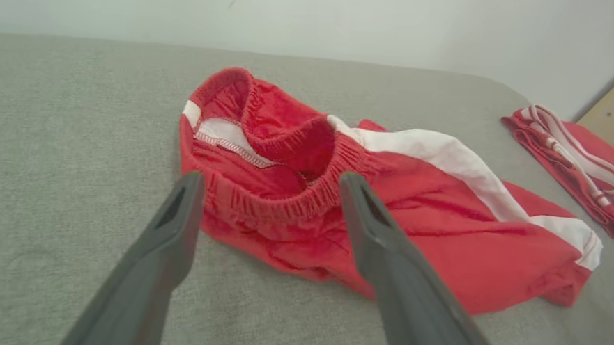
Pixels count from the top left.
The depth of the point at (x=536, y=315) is 26.1 cm.
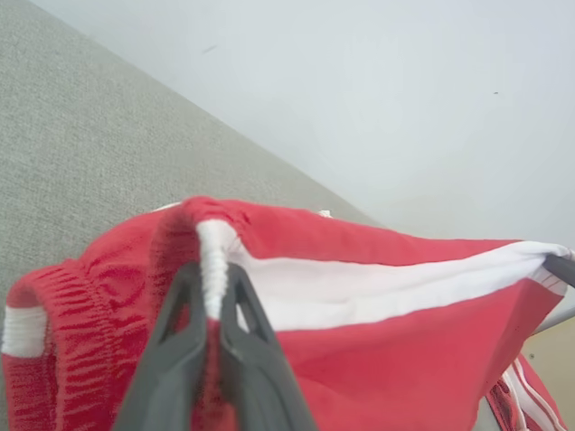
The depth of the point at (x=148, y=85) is 34.9 cm.
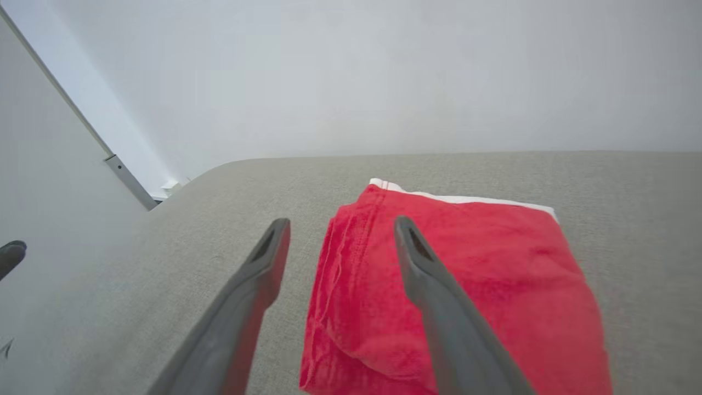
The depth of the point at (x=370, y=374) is 14.5 cm.
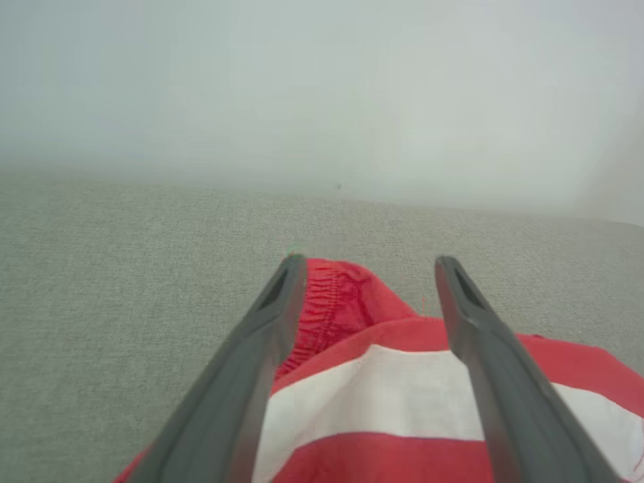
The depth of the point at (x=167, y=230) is 24.0 cm.
